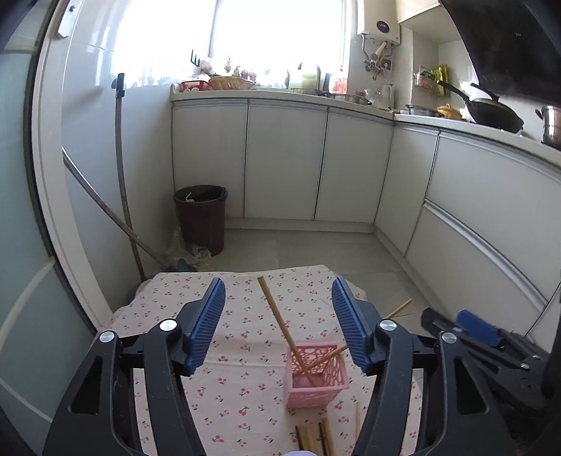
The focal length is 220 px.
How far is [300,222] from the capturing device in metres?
1.299

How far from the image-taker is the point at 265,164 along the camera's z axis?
1.113m

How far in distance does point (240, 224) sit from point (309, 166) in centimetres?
50.6

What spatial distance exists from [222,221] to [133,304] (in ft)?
2.133

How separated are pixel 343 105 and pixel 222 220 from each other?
2.763 feet

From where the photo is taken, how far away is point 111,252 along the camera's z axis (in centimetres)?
55.8

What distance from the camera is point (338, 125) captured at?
1.043 m

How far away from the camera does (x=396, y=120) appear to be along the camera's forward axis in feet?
3.275

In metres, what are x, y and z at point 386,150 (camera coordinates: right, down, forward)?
(0.607, -0.445, 1.115)

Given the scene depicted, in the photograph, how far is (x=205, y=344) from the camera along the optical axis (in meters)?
0.085

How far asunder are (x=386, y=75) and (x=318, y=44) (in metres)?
0.594

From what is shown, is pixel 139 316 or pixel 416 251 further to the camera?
pixel 416 251

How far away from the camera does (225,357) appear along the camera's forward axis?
13.34 inches

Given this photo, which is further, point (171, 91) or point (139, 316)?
point (171, 91)

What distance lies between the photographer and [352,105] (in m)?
0.981

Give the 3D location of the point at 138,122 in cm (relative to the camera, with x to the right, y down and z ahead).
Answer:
(-54.2, -40.5, 65.1)

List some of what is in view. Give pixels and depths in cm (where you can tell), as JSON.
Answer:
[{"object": "cherry-print cloth", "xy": [237, 388], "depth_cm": 28.6}, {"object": "pink lattice basket", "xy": [316, 376]}, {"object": "dark bin", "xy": [203, 218], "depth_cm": 91.8}]

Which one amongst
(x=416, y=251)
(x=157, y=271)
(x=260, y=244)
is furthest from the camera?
(x=260, y=244)
